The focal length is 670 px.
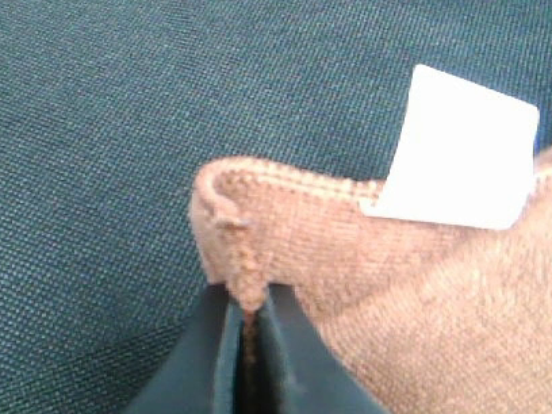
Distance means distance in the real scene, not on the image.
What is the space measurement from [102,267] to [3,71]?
84 mm

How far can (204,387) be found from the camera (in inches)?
3.30

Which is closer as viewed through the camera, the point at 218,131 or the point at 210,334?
the point at 210,334

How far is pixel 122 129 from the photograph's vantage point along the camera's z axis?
0.687ft

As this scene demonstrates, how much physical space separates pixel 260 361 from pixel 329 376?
0.017 meters

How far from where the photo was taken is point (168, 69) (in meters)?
0.223

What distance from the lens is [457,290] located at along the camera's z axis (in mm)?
173

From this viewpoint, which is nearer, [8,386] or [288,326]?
[288,326]

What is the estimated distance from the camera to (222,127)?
0.690 ft

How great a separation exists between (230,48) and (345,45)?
0.040 m

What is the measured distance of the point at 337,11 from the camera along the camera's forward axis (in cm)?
23.9

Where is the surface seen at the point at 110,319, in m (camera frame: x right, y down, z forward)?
(-0.044, 0.030, 0.177)

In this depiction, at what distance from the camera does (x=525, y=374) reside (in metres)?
0.165

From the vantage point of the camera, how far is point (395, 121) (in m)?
0.213

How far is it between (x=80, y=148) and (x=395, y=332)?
0.109 meters

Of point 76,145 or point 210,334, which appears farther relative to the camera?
point 76,145

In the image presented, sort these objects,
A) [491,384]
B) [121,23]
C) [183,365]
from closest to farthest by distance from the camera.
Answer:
[183,365] → [491,384] → [121,23]

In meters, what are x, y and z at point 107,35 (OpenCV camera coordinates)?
(-0.060, -0.060, 0.230)

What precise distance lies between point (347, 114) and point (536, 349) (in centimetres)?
8.9

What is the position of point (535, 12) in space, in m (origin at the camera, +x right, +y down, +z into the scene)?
(0.093, -0.070, 0.242)

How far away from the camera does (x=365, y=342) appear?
16.4cm

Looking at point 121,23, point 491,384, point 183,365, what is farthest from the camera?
point 121,23

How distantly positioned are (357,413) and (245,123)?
0.142 m
